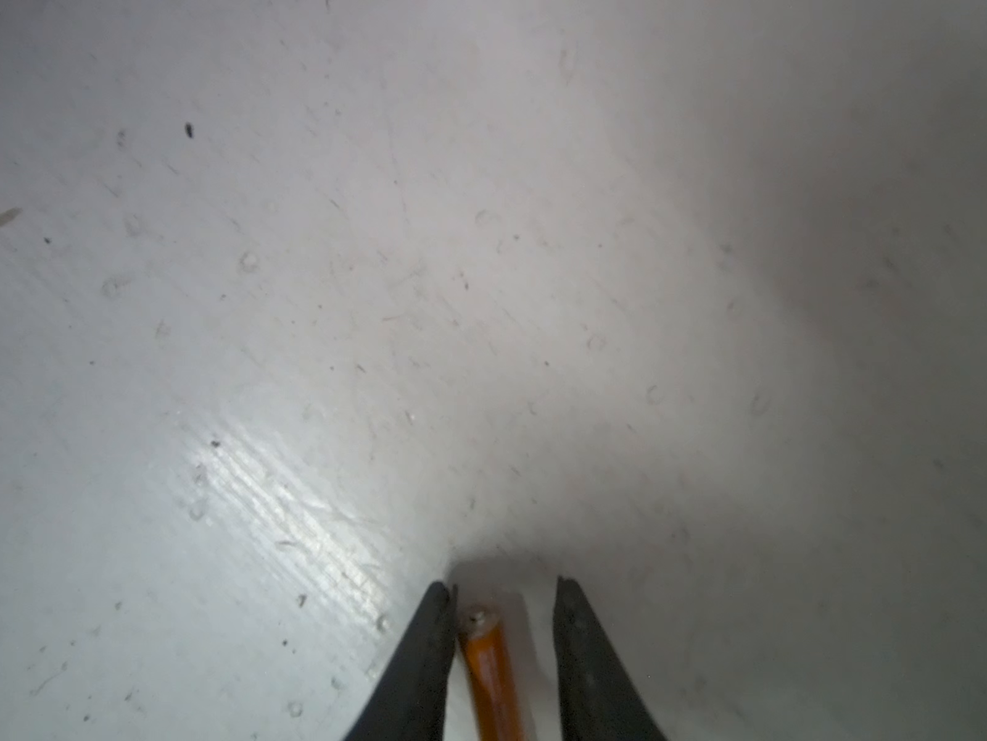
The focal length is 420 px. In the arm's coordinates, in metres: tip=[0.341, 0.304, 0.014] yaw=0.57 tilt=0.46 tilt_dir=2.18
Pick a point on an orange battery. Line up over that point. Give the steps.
Orange battery: pixel (479, 626)
Going straight down, the gripper lands at: (500, 591)
Error right in the image ≈ -0.005 m
Error up in the image ≈ -0.006 m
Image right, in the arm's axes = (cos(yaw), sin(yaw)) = (cos(0.57), sin(0.57)) = (0.842, 0.540)
Image up, in the arm's axes = (-sin(yaw), cos(yaw)) = (-0.540, 0.842)
Move = error right × image right + error up × image up = -0.005 × (0.842, 0.540) + (-0.006) × (-0.540, 0.842) = (-0.001, -0.008) m
Goal = tip + move = (0.341, 0.304) + (-0.001, -0.008) = (0.340, 0.296) m
Length of the move = √((-0.001)² + (-0.008)²) = 0.008 m
Lined up before moving (within 0.02 m)? 0.008 < 0.02, so yes
